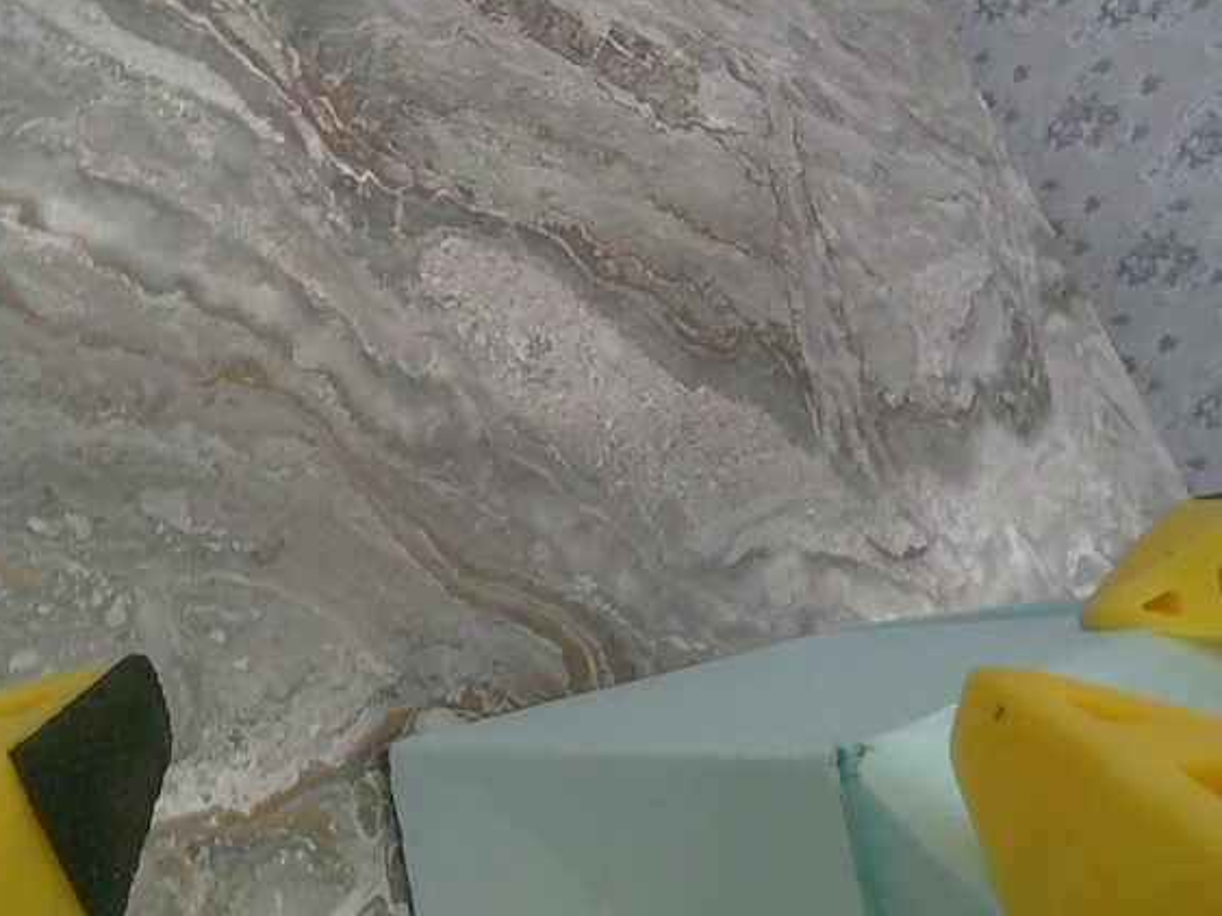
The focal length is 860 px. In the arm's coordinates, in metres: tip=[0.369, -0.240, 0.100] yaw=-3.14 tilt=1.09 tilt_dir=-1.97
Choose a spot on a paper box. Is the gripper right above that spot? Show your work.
Paper box: pixel (680, 786)
Going straight down, the gripper lands at: (264, 775)
Gap right in the image ≈ 0.033 m
Gap up in the image ≈ -0.004 m
Image right, in the arm's axes = (cos(yaw), sin(yaw)) = (cos(-3.14), sin(-3.14)) = (-1.000, -0.002)
Image up, in the arm's axes = (-sin(yaw), cos(yaw)) = (0.002, -1.000)
Move = gap right × image right + gap up × image up = 0.033 × (-1.000, -0.002) + (-0.004) × (0.002, -1.000) = (-0.033, 0.004) m
New position = tip + move = (0.369, -0.240) + (-0.033, 0.004) = (0.336, -0.236) m
Length of the move = √((-0.033)² + 0.004²) = 0.033 m
Lined up (within 0.02 m)? 0.033 ≥ 0.02, so no
